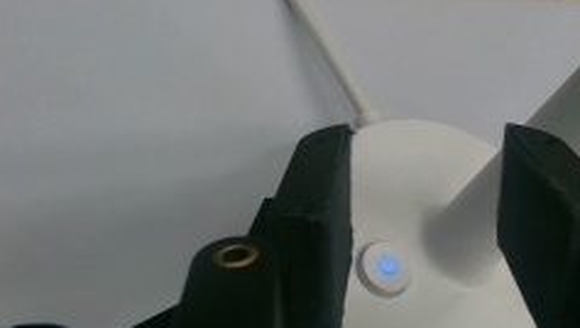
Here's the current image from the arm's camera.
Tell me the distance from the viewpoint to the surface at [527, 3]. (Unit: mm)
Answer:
312
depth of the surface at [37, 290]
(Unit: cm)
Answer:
15.7
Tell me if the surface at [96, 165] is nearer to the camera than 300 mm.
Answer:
yes
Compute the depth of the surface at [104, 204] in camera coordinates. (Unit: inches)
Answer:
6.9
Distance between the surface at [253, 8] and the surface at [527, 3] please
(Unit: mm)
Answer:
183
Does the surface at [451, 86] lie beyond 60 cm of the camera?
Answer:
no
